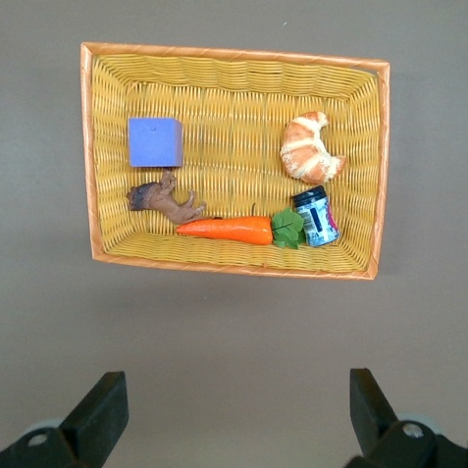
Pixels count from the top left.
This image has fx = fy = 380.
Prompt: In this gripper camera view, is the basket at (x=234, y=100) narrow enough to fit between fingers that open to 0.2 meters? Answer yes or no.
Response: No

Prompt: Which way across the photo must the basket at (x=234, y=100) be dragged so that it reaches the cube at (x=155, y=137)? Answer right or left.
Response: Left

